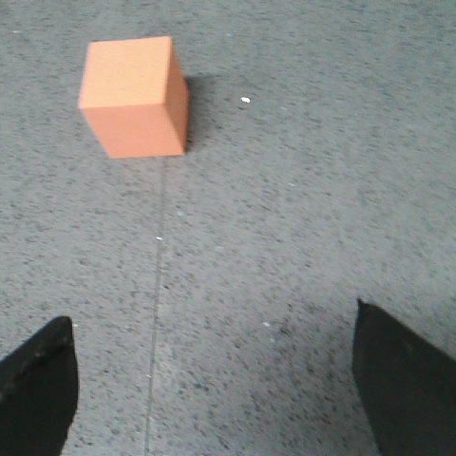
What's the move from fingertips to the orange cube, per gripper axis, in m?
0.053 m left, then 0.040 m up, then 0.229 m forward

